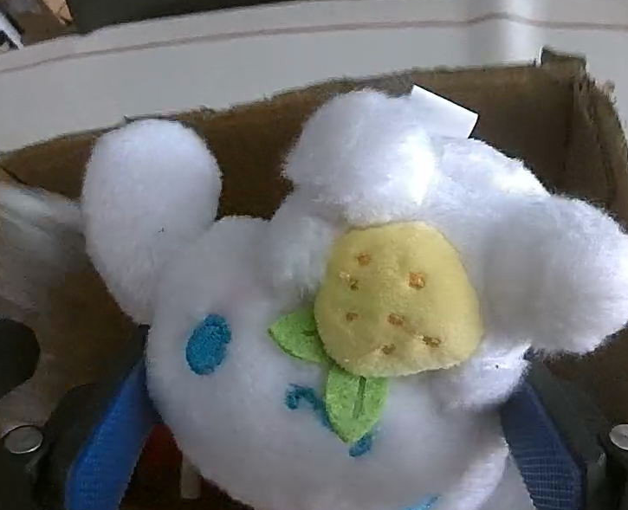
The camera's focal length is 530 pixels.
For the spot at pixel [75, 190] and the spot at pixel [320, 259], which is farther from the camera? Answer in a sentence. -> The spot at pixel [75, 190] is the farther one.
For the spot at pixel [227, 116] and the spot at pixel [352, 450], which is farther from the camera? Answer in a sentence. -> The spot at pixel [227, 116] is the farther one.
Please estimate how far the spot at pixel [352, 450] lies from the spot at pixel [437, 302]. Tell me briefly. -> Roughly 3.0 centimetres.
